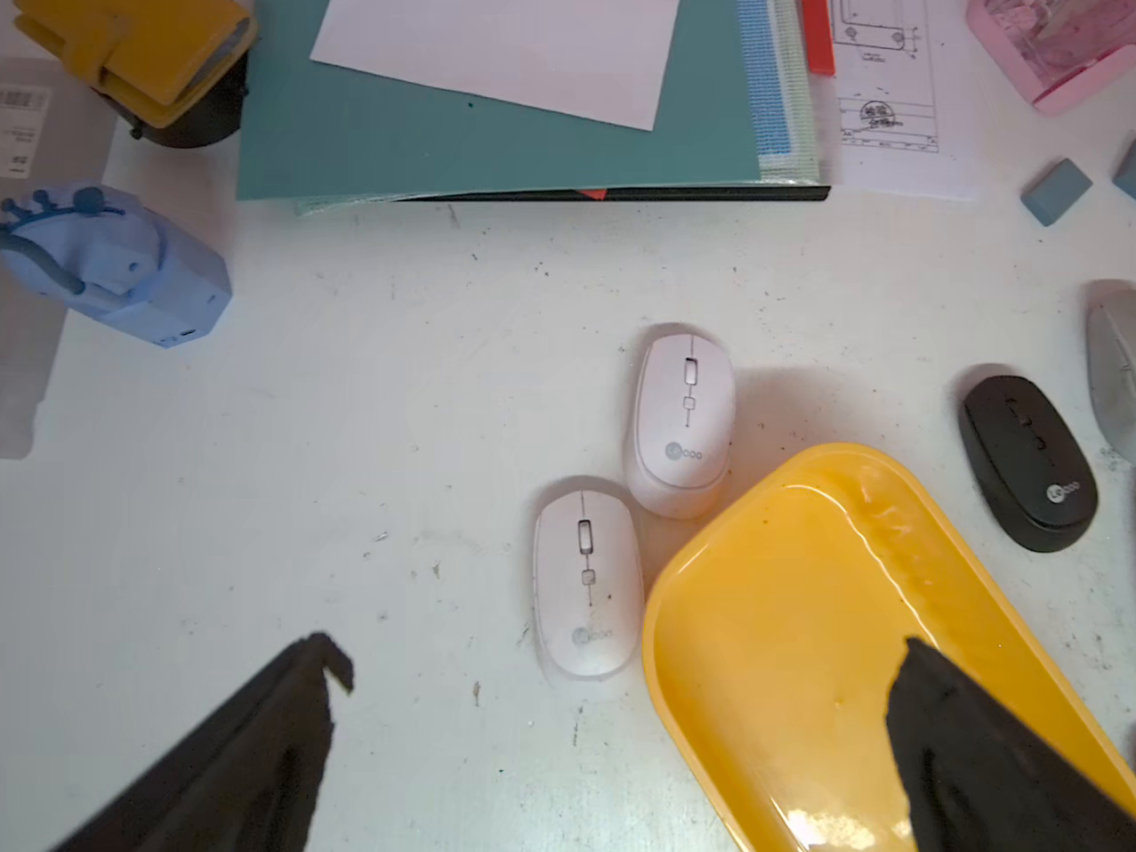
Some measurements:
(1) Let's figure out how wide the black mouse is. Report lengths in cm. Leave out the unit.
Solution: 6.0
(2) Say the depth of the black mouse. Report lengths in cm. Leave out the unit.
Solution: 35.3
